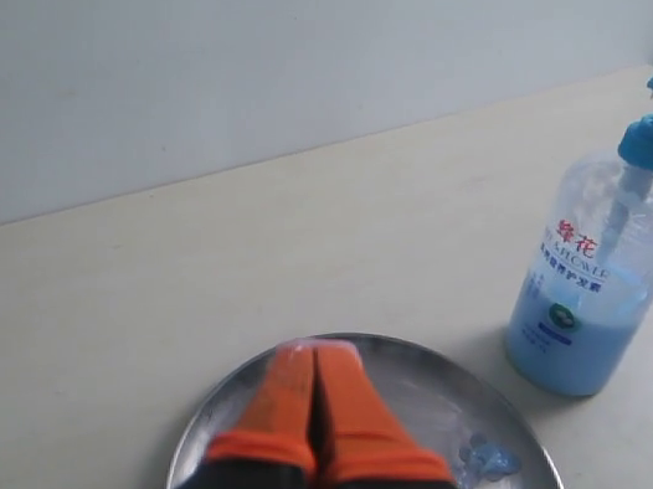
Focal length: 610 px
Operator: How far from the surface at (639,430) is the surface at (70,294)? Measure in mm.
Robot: approx 471 mm
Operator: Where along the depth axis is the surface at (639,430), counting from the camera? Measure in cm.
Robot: 46.3 cm.
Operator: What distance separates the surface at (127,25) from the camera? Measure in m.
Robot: Around 0.550 m.
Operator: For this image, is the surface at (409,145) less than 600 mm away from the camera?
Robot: no
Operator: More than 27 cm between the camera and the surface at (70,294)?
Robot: yes
